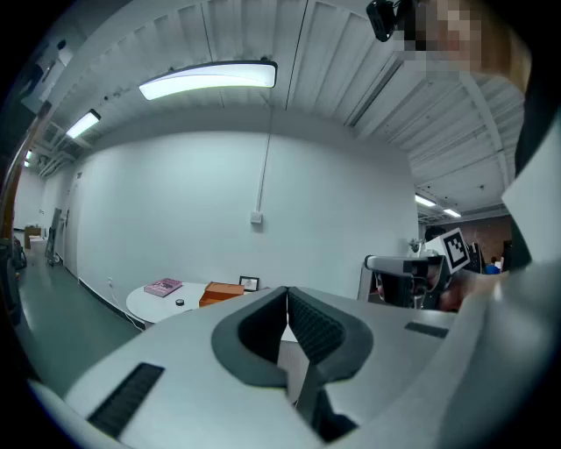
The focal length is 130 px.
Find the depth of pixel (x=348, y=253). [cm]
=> Roughly 110.8 centimeters.
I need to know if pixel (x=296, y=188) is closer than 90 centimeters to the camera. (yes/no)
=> No.
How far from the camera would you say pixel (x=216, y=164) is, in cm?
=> Roughly 107.4 centimeters.
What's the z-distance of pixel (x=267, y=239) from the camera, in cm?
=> Roughly 104.7 centimeters.
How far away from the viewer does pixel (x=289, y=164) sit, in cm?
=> Roughly 114.4 centimeters.
